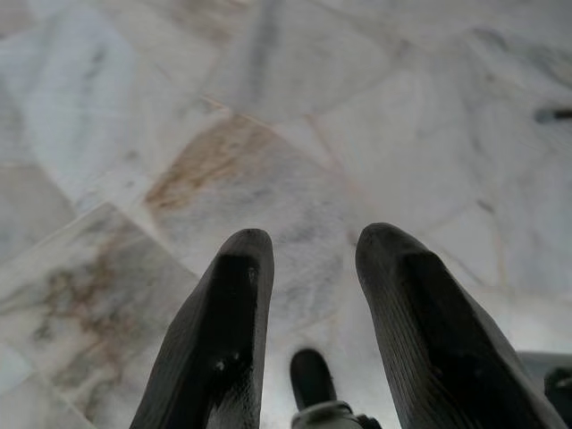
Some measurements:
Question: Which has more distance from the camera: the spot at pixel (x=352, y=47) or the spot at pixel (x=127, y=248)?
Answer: spot at pixel (x=352, y=47)

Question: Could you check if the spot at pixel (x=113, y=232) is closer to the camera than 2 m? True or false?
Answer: true

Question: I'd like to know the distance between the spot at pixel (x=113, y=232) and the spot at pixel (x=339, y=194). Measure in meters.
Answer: 0.465

